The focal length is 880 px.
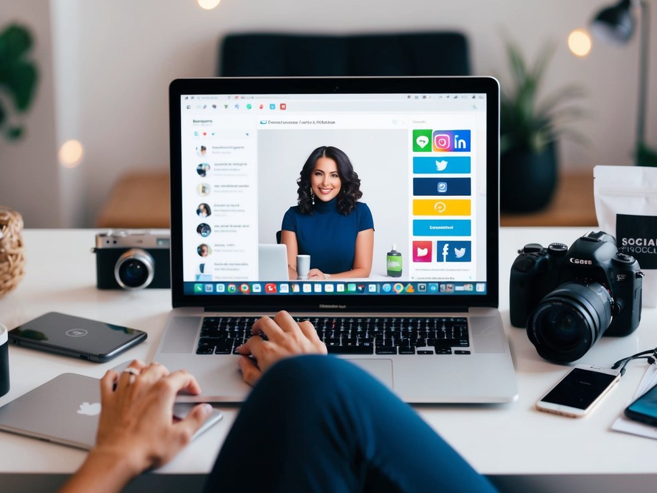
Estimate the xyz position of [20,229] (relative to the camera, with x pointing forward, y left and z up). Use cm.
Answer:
(140, 50, 3)

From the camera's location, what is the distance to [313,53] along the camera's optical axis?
3.09 meters

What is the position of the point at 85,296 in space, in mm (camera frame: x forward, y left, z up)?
(1397, 390, -81)

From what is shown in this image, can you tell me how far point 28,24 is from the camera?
9.73 feet

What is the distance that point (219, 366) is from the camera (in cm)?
110

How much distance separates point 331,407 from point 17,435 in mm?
373

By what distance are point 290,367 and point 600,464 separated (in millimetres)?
339

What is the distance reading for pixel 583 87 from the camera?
3286 mm

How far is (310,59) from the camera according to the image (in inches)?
121

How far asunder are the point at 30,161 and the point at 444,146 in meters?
2.27

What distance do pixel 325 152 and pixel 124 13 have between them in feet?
7.25

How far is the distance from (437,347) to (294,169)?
0.32 m

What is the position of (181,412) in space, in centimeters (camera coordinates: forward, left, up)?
(101, 17, -19)

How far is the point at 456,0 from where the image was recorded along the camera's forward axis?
10.4 feet

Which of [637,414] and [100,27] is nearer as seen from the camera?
[637,414]

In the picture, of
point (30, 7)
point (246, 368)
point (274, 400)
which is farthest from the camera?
point (30, 7)

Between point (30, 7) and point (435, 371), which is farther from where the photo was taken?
point (30, 7)

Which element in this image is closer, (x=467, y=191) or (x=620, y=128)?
(x=467, y=191)

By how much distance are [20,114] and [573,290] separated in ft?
7.96

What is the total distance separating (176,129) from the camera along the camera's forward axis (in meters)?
1.22

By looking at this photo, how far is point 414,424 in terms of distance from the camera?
0.89 metres

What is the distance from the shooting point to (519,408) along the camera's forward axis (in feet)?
3.40

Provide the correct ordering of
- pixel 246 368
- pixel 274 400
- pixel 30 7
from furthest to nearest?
1. pixel 30 7
2. pixel 246 368
3. pixel 274 400
